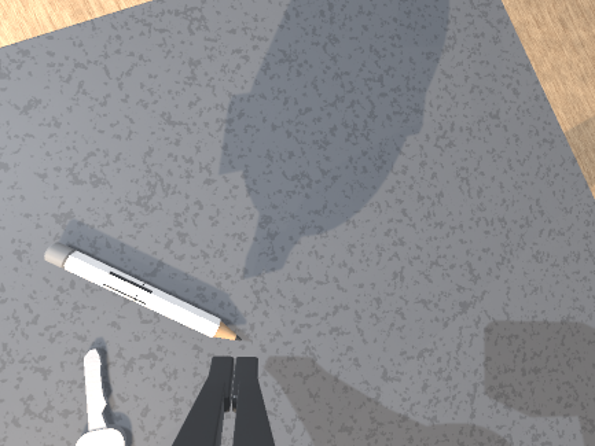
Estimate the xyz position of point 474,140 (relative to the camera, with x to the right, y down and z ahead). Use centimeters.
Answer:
(10.0, -4.8, 19.7)

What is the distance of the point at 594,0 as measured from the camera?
1.411m

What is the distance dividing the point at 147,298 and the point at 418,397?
0.148 meters

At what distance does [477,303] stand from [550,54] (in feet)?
5.113

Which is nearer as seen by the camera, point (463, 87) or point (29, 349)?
point (29, 349)

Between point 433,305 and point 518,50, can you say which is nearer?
point 433,305

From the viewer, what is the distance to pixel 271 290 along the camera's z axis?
0.499ft

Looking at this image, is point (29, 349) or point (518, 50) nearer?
point (29, 349)

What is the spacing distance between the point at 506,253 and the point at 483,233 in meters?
0.019

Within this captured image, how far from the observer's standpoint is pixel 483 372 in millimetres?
186

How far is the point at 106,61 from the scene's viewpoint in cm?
13.6

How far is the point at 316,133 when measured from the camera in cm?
16.6

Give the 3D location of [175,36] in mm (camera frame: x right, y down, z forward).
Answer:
(-63, -93, 147)

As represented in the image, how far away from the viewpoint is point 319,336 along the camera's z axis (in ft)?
0.519

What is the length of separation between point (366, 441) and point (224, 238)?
0.411ft

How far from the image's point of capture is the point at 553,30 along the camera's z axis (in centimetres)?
133.3

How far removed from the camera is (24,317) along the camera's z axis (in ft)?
0.383
